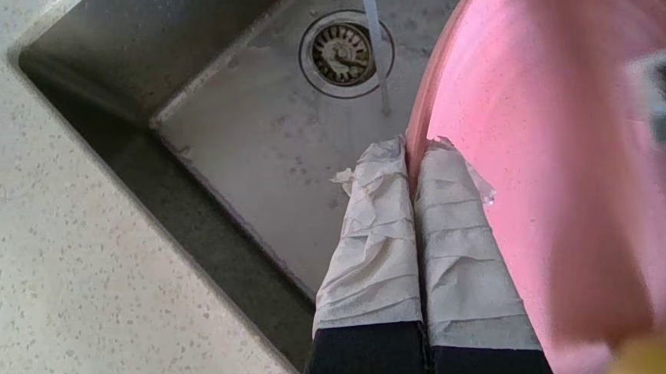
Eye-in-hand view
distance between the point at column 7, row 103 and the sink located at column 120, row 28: 137 millimetres
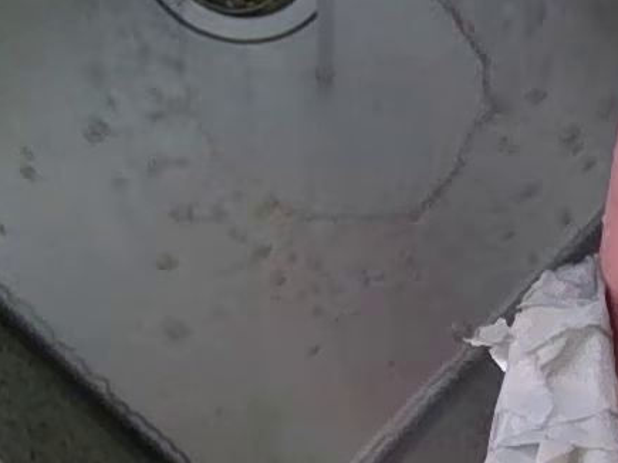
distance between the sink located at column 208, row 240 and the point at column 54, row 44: 146 millimetres
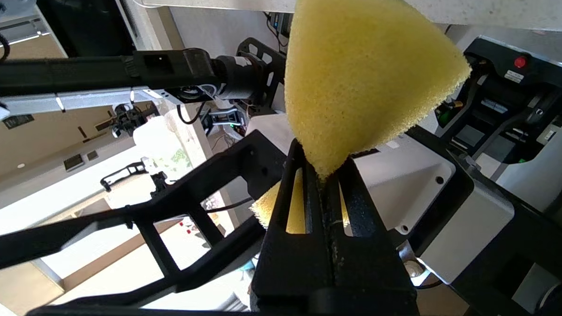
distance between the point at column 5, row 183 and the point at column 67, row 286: 1216 millimetres
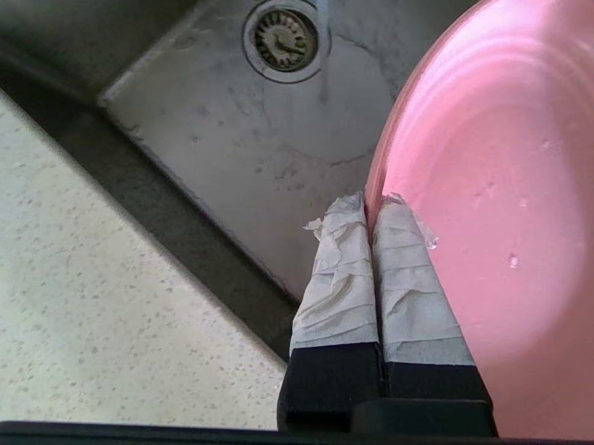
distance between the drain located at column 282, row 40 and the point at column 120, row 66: 224 millimetres
